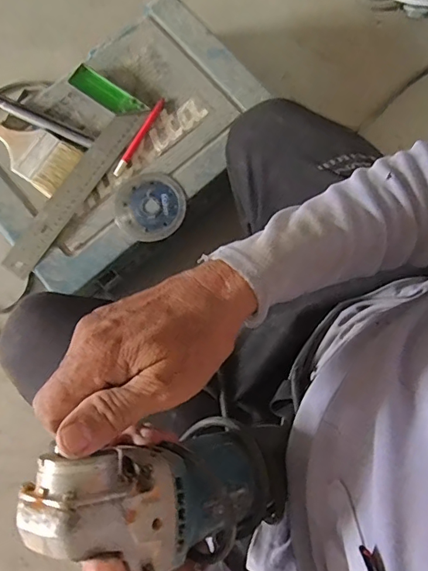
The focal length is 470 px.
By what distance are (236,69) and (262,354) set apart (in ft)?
1.47

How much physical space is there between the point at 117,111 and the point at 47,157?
12.0 cm

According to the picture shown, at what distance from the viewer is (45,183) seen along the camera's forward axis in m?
0.66

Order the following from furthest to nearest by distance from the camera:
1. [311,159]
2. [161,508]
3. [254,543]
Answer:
1. [311,159]
2. [254,543]
3. [161,508]

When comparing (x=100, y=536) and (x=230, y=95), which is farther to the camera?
(x=230, y=95)

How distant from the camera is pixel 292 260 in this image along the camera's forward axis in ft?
0.91

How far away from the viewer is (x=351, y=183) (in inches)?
12.62

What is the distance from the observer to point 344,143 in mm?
536

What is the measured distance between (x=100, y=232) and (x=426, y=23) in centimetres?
68.3

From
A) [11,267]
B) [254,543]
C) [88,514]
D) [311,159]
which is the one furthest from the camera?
[11,267]

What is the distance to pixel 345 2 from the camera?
849 mm

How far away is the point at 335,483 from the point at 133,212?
46.7cm

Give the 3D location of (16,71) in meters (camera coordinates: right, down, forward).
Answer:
(-0.357, -0.388, 0.842)

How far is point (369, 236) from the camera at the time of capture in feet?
0.98

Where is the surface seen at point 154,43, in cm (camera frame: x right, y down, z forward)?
(-8.8, -36.2, 69.9)

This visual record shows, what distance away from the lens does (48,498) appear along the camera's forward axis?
225 millimetres

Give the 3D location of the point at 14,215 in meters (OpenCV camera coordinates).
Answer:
(-0.279, -0.099, 0.655)

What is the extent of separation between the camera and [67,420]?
23.3 centimetres

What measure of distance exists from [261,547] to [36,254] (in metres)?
0.46

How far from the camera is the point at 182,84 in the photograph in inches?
27.16

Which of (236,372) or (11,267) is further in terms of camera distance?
(11,267)

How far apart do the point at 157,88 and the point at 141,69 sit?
0.04 metres

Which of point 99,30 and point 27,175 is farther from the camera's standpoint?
point 99,30
